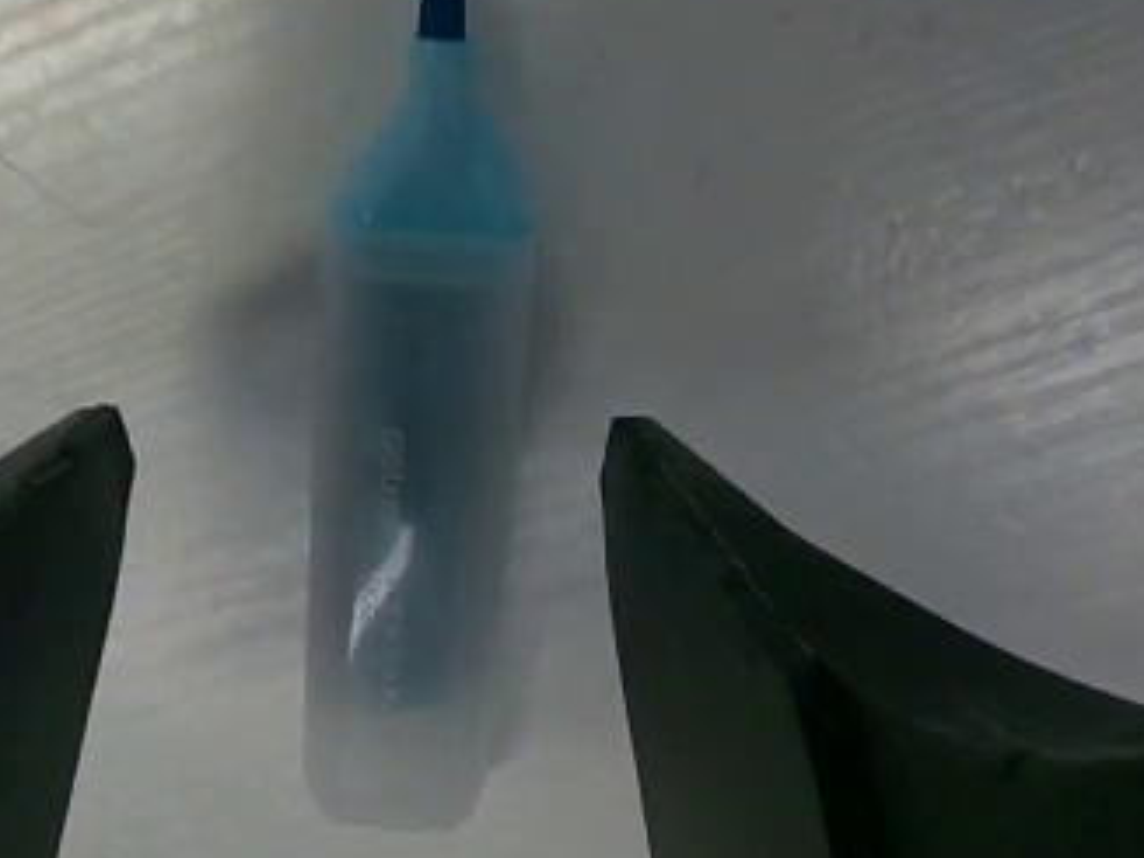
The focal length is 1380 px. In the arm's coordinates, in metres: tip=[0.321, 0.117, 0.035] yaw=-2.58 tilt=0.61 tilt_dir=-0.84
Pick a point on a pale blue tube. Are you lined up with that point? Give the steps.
Pale blue tube: at (432, 229)
Spot straight below the gripper: (370, 421)
Offset right in the image ≈ 0.007 m
Offset up in the image ≈ 0.023 m
Image right, in the arm's axes = (cos(yaw), sin(yaw)) = (cos(-2.58), sin(-2.58)) = (-0.846, -0.533)
Image up, in the arm's axes = (-sin(yaw), cos(yaw)) = (0.533, -0.846)
Move = offset right * image right + offset up * image up = 0.007 * (-0.846, -0.533) + 0.023 * (0.533, -0.846) = (0.006, -0.023) m
Target = tip + move = (0.321, 0.117) + (0.006, -0.023) = (0.327, 0.094) m
Length of the move = sqrt(0.006^2 + (-0.023)^2) = 0.024 m
Lined up (within 0.02 m)? 0.024 >= 0.02, so no
